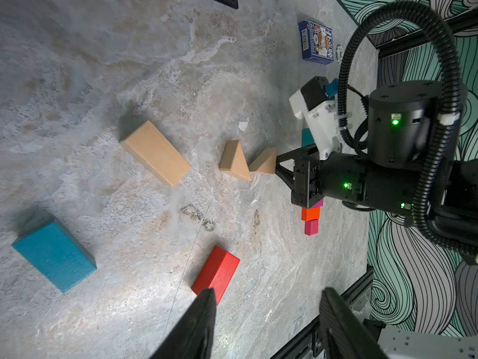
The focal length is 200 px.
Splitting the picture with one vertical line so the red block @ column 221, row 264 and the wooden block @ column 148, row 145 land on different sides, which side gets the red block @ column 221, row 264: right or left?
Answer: right
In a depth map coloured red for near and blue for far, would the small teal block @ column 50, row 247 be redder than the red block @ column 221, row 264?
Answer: yes
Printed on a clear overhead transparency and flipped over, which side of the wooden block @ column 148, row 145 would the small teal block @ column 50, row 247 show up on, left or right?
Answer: right
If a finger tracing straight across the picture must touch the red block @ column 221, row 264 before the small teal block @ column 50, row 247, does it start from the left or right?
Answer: right
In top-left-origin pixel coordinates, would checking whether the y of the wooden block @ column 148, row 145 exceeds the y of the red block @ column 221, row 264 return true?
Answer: no
